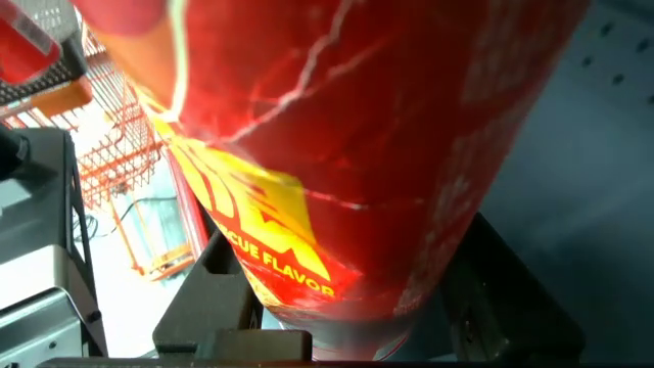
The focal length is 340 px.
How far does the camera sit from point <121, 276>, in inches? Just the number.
47.7
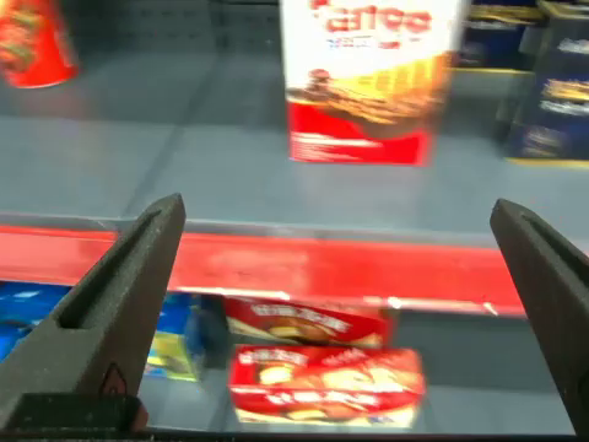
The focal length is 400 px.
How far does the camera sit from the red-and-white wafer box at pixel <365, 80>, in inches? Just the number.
10.4
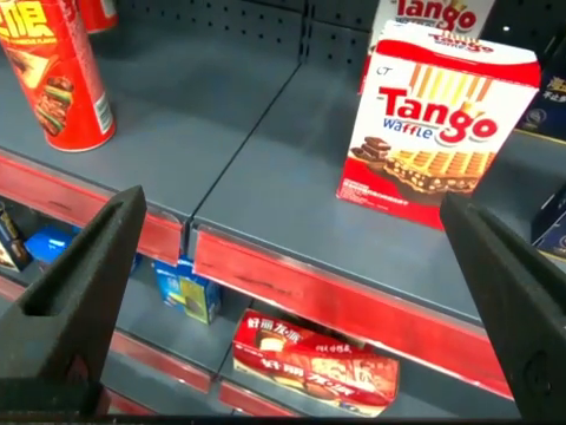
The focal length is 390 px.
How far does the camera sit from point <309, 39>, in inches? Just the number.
19.0
